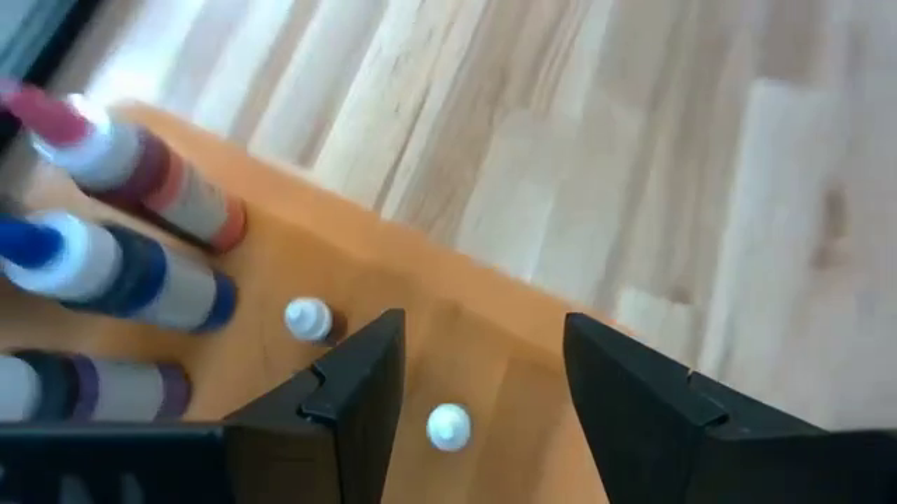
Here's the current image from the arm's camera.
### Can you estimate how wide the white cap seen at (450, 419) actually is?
Looks like 1.7 cm.

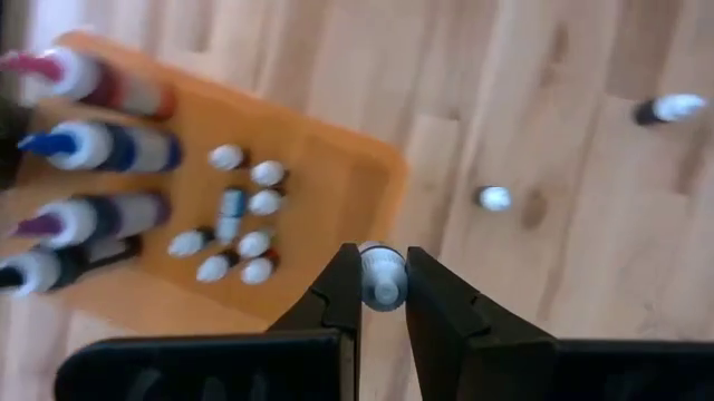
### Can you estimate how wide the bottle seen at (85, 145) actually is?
Looks like 3.0 cm.

